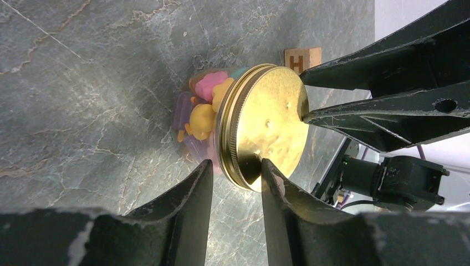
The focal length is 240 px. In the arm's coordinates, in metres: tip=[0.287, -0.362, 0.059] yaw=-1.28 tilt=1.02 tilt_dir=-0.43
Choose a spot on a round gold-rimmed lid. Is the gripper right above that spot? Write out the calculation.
Round gold-rimmed lid: pixel (261, 130)
Spot straight below the gripper: (235, 163)
Gap right in the image ≈ 0.008 m
Gap up in the image ≈ 0.022 m
Image right, in the arm's axes = (cos(yaw), sin(yaw)) = (cos(-1.28), sin(-1.28)) = (0.287, -0.958)
Image up, in the arm's axes = (-sin(yaw), cos(yaw)) = (0.958, 0.287)
Move = gap right × image right + gap up × image up = 0.008 × (0.287, -0.958) + 0.022 × (0.958, 0.287) = (0.023, -0.001) m
New position = tip + move = (0.287, -0.362) + (0.023, -0.001) = (0.310, -0.363) m
Distance to move = √(0.023² + (-0.001)²) = 0.023 m
Lined up (within 0.02 m)? 0.023 ≥ 0.02, so no
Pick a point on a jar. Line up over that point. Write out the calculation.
Jar: pixel (239, 126)
Spot straight below the gripper: (235, 163)
Gap right in the image ≈ -0.011 m
Gap up in the image ≈ 0.026 m
Image right, in the arm's axes = (cos(yaw), sin(yaw)) = (cos(-1.28), sin(-1.28)) = (0.287, -0.958)
Image up, in the arm's axes = (-sin(yaw), cos(yaw)) = (0.958, 0.287)
Move = gap right × image right + gap up × image up = -0.011 × (0.287, -0.958) + 0.026 × (0.958, 0.287) = (0.022, 0.018) m
New position = tip + move = (0.287, -0.362) + (0.022, 0.018) = (0.309, -0.344) m
Distance to move = √(0.022² + 0.018²) = 0.028 m
Already lined up (within 0.02 m)? 0.028 ≥ 0.02, so no
